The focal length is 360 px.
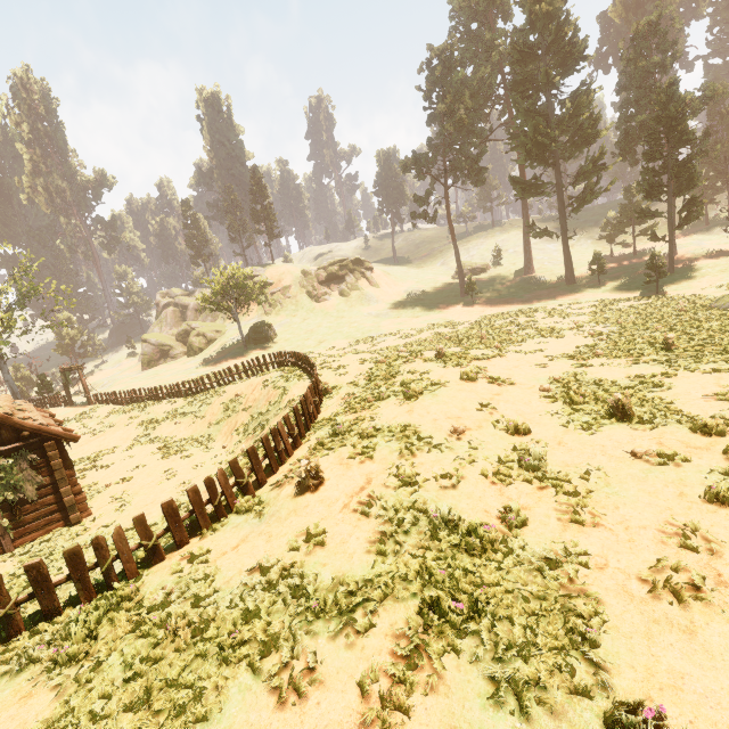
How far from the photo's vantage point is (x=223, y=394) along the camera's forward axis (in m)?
25.0

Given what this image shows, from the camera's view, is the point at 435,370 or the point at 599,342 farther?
the point at 599,342

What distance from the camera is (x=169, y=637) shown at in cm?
592

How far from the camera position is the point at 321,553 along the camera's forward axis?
722 centimetres

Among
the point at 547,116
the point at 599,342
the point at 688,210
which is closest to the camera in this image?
the point at 599,342

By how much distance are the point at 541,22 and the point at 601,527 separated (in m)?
49.6

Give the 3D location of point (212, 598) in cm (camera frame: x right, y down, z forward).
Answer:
(-274, 422, 658)

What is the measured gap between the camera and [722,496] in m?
6.63

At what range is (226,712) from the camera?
4844 mm

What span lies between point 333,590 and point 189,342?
53.8 m

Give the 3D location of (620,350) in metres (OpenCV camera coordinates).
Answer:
(12.23, -0.68, 17.44)

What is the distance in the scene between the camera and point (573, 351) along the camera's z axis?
18750 millimetres

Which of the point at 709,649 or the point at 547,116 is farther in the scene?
the point at 547,116

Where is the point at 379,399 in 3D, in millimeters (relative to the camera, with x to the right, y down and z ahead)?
(580, 1311, 13758)

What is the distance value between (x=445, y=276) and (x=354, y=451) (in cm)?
6069

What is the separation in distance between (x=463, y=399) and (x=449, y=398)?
463 millimetres

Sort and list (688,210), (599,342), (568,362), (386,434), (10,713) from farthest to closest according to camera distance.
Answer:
(688,210) → (599,342) → (568,362) → (386,434) → (10,713)

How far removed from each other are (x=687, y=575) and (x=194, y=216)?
81041 millimetres

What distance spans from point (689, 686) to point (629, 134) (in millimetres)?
49790

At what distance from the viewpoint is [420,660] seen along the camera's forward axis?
5020 mm

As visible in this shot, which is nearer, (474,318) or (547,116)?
(474,318)

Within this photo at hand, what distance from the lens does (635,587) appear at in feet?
17.8

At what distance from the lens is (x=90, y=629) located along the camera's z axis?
6.55 meters
